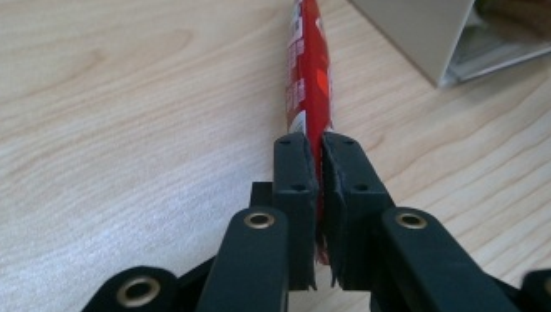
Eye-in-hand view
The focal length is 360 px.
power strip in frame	false
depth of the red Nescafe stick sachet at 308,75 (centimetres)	12.4
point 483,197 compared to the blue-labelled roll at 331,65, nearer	no blue-labelled roll visible
